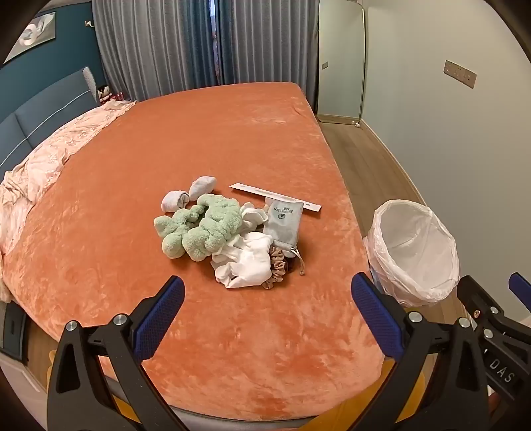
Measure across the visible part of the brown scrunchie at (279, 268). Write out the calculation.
True size ≈ 7.0 cm
Edges: (271, 288), (280, 248)
Size in pixels = √((280 - 271)² + (288 - 248)²) = 41 px
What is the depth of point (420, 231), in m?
0.432
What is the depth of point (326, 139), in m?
1.674
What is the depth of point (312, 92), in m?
1.773
